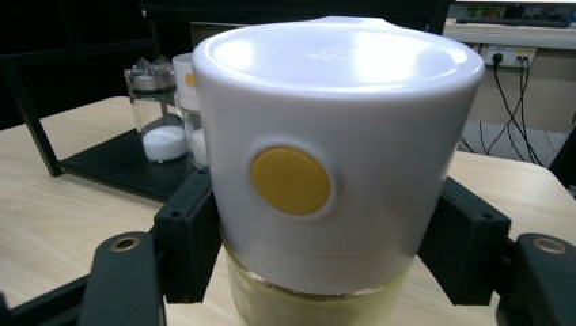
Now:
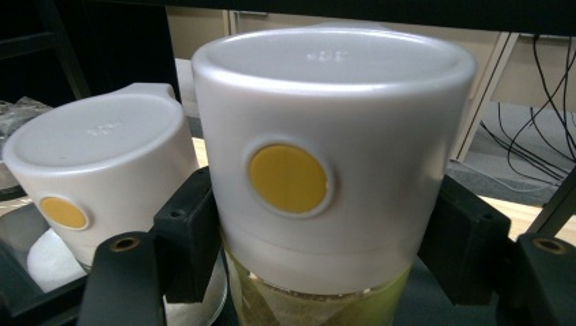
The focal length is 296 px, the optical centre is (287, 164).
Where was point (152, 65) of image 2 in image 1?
hidden
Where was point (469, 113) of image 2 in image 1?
hidden
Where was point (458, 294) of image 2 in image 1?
on the gripper
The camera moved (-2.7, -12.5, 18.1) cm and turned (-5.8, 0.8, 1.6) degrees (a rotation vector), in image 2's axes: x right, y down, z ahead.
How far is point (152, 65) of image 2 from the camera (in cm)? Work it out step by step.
Match in image 1: hidden, so can't triangulate
Depth by eye ≈ 113.5 cm
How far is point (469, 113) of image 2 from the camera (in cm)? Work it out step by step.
Match in image 1: hidden, so can't triangulate
Depth by eye ≈ 132.9 cm
